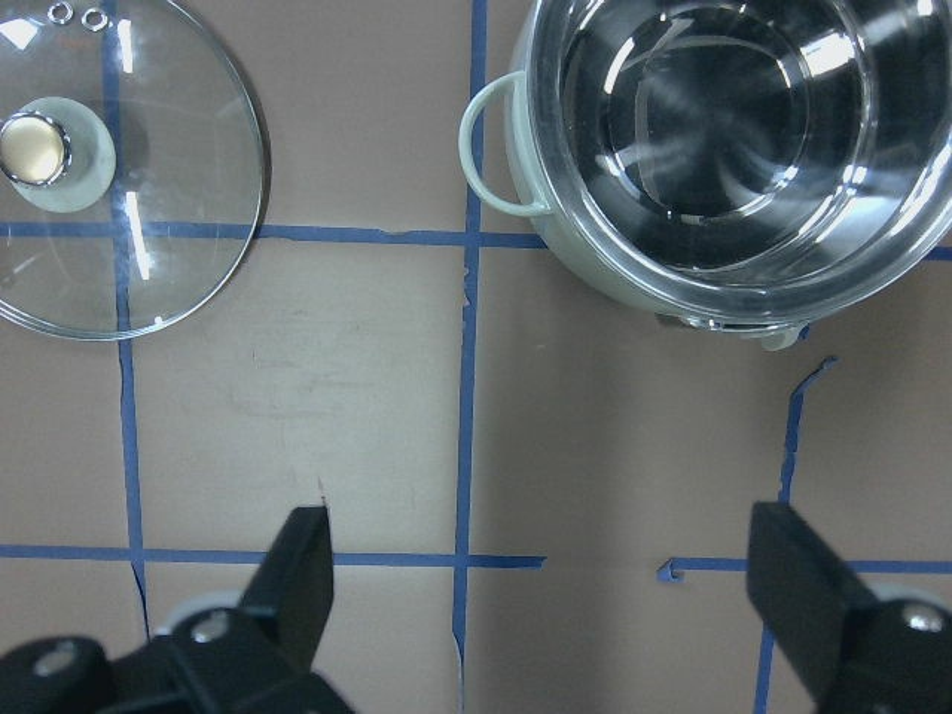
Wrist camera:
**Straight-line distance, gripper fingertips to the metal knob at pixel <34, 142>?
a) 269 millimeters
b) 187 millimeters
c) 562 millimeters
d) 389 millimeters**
d

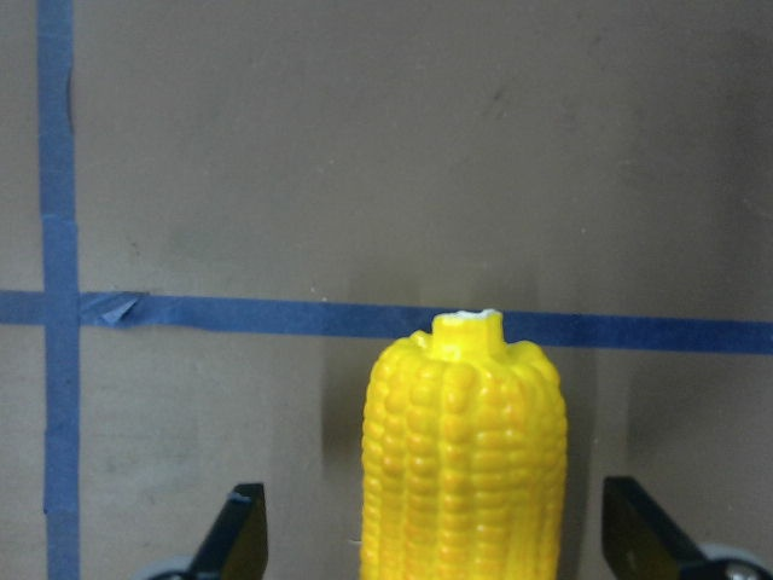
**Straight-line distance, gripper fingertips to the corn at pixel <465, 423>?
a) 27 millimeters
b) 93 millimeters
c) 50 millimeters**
c

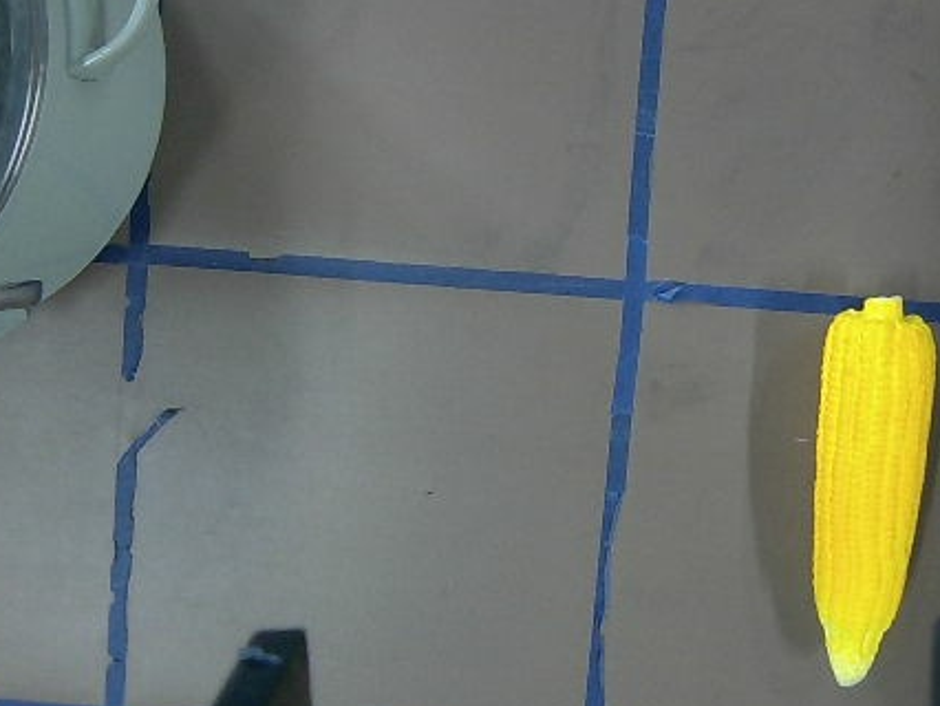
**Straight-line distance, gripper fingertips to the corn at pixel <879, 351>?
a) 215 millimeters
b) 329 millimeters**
b

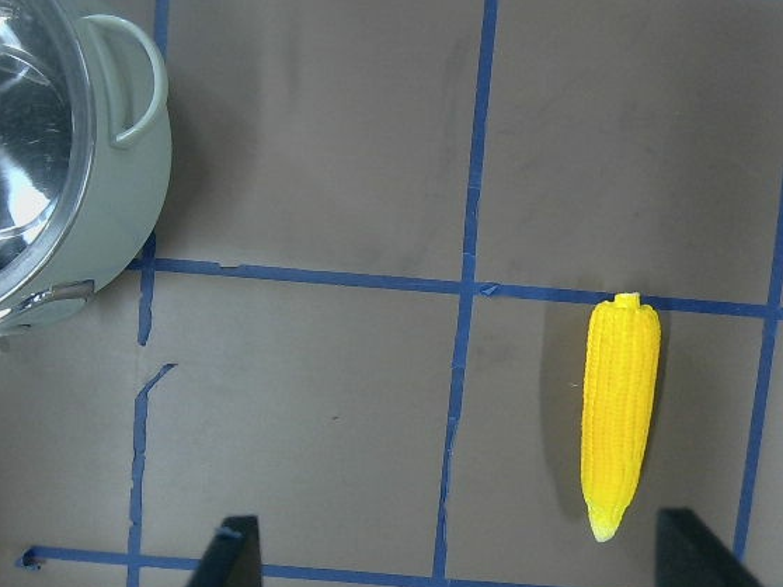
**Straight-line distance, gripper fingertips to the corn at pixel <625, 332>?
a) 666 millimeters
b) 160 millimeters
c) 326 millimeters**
c

